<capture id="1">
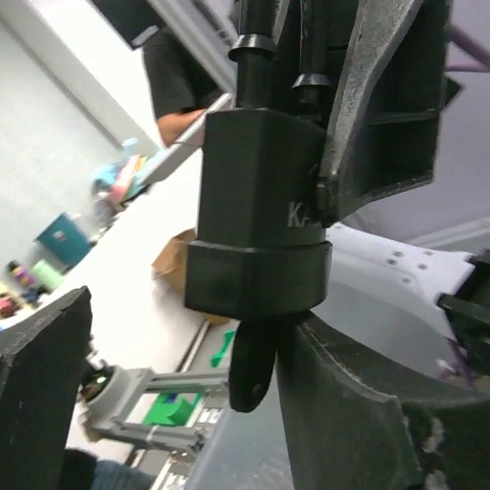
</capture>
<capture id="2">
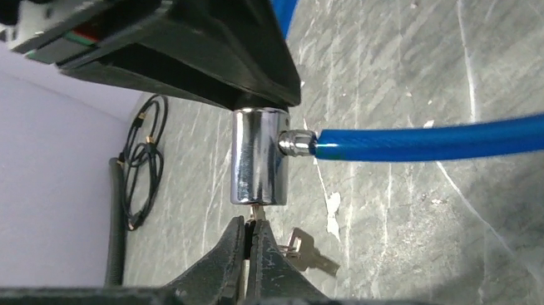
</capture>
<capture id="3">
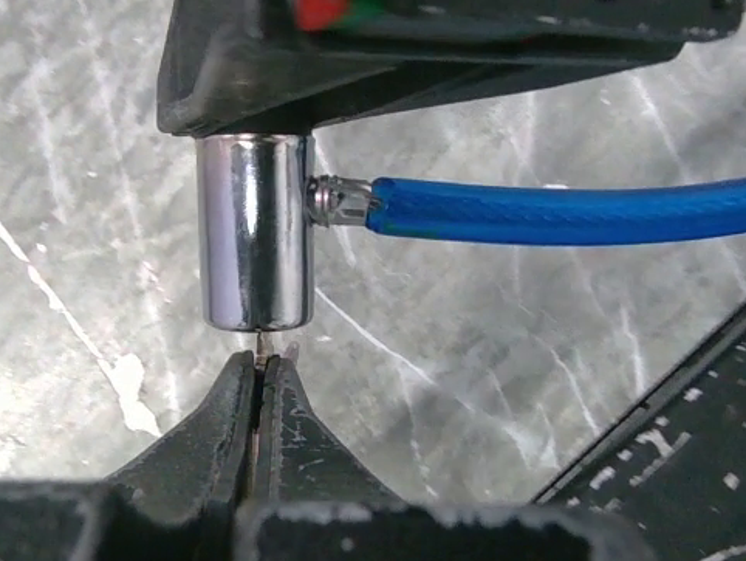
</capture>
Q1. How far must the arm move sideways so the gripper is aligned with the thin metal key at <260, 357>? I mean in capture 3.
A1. 1 millimeter left

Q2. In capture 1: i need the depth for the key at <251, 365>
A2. 118 millimeters

